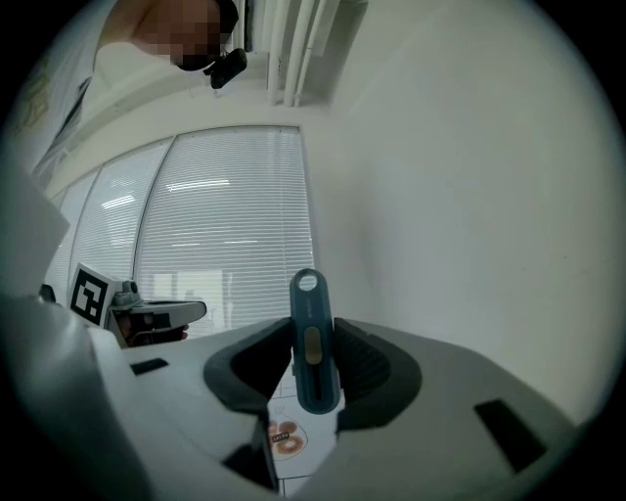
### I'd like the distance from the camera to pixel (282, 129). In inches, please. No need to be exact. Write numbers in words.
thirty-eight inches

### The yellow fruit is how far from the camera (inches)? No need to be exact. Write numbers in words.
not found

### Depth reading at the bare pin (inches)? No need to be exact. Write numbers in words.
not in frame

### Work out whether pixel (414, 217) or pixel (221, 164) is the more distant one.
pixel (221, 164)

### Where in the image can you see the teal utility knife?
(313, 341)

